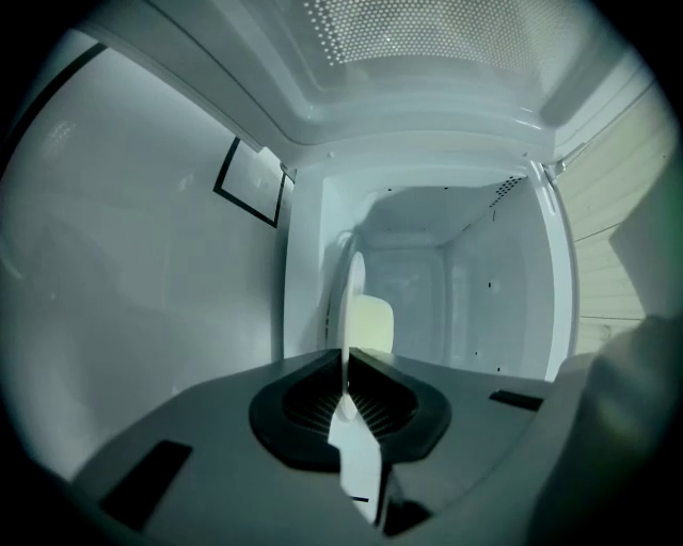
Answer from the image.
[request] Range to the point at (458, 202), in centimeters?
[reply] 14.8 cm
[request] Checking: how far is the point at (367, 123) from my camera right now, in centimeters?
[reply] 7.9 cm
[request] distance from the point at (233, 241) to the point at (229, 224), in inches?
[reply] 0.5 in
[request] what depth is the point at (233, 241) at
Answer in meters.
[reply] 0.098 m
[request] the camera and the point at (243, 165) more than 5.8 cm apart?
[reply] Yes
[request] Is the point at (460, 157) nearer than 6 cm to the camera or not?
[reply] No
